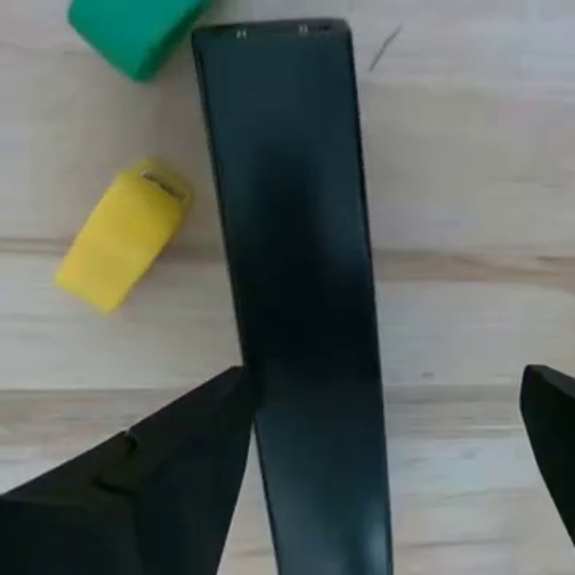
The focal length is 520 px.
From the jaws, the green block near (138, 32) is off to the left as seen in the photo.
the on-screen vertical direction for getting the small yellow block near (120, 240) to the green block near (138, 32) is up
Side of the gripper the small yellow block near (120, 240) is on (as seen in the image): left
